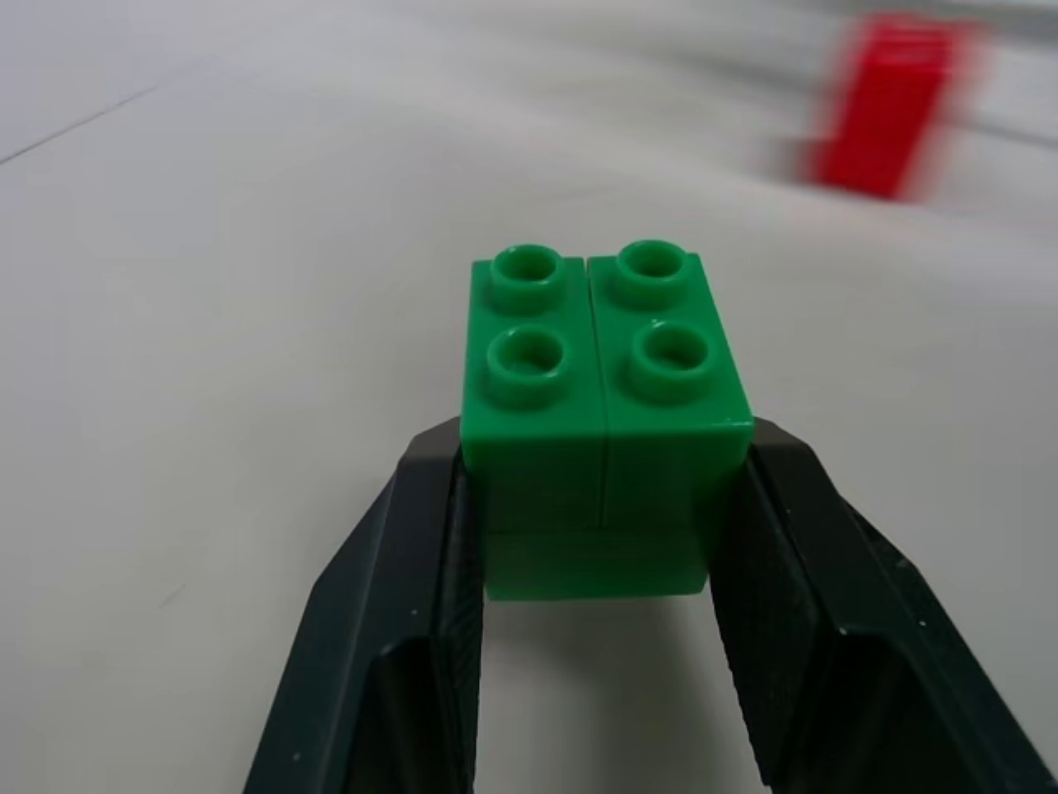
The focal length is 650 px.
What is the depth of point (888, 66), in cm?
17.5
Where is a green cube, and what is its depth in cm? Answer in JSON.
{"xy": [614, 397], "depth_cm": 7.6}
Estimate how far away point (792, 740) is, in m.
0.07
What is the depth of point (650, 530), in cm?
8.4
